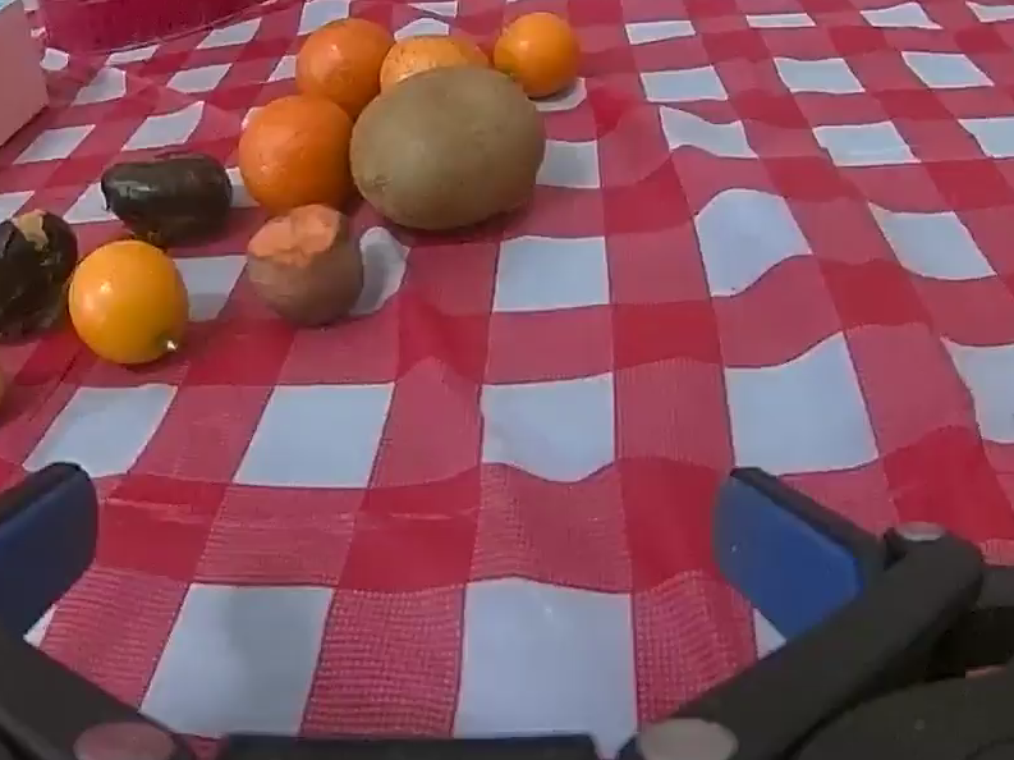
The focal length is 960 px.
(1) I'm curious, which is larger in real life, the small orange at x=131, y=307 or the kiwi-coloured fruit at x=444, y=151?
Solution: The kiwi-coloured fruit
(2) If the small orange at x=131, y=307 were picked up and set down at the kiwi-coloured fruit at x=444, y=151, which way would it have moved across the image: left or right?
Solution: Right
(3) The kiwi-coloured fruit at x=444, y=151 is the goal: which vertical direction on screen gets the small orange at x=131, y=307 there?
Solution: Up
